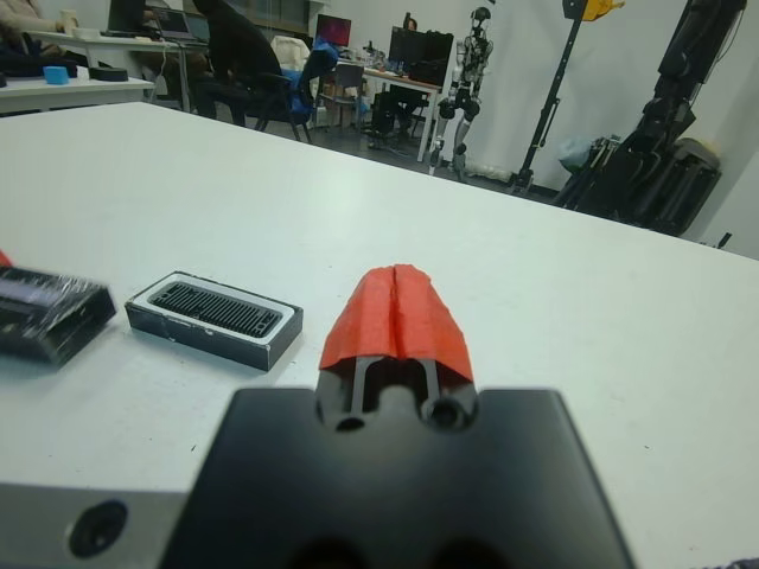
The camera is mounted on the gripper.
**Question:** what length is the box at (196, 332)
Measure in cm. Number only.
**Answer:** 10.8

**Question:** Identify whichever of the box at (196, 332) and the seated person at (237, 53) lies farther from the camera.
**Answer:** seated person

